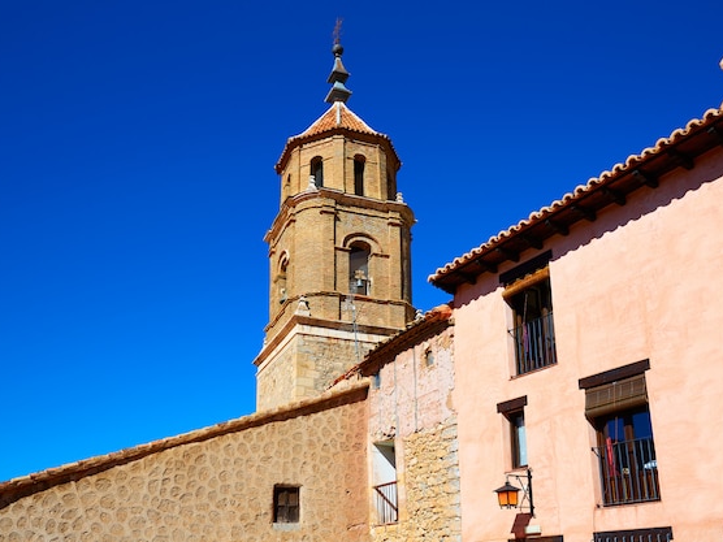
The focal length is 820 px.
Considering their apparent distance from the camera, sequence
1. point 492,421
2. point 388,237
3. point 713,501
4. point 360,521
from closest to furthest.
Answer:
point 713,501
point 492,421
point 360,521
point 388,237

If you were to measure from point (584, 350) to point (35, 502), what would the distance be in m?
8.27

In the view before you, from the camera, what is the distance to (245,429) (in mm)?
14276

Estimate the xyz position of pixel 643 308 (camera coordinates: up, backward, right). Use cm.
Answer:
(-44, -973, 332)

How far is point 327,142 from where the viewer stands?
79.7 feet

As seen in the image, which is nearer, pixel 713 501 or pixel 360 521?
pixel 713 501

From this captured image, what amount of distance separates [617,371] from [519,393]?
6.26 feet

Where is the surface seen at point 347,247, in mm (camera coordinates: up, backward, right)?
(655, -22950, -383)

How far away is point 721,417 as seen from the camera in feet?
28.0

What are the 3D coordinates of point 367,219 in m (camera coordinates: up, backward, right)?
(1.50, -23.62, 0.17)

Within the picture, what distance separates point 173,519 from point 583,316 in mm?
7230

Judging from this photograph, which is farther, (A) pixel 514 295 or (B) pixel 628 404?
(A) pixel 514 295

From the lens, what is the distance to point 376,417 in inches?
606

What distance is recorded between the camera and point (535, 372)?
37.0 ft

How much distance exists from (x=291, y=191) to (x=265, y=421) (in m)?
11.0

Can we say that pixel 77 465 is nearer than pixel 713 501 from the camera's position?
No

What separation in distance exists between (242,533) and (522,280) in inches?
247

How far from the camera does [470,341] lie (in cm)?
1280

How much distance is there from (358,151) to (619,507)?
646 inches

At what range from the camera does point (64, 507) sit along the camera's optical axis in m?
12.4

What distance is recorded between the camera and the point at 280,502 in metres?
14.3

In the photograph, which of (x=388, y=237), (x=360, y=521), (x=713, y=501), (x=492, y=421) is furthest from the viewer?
(x=388, y=237)

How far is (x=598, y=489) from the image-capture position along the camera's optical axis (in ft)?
32.6
